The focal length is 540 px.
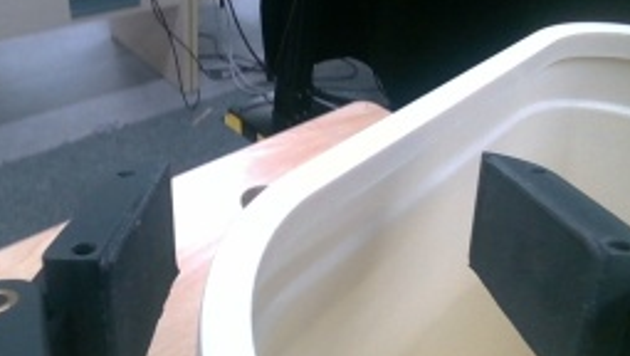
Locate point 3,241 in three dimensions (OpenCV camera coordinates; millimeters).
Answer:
(-714, 145, 1175)

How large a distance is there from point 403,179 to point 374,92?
1.657 m

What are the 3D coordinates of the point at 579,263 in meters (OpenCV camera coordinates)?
(0.037, 0.012, 0.078)

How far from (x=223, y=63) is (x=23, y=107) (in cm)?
71.4

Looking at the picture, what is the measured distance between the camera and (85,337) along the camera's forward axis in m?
0.070

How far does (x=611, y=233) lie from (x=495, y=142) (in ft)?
0.278

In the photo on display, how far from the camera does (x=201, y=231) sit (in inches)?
19.32

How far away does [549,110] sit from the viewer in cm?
18.2

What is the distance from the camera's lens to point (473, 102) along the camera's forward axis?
0.139 m

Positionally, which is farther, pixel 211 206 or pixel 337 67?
pixel 337 67

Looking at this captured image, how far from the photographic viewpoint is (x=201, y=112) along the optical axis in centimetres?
169.6

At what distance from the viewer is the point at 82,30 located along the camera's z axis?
2033mm

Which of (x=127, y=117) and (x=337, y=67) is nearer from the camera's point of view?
(x=127, y=117)

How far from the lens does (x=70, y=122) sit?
1557 mm

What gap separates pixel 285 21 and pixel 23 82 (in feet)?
2.983

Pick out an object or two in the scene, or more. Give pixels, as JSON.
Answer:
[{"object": "bin", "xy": [436, 312]}]

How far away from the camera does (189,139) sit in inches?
61.96

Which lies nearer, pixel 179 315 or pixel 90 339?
pixel 90 339
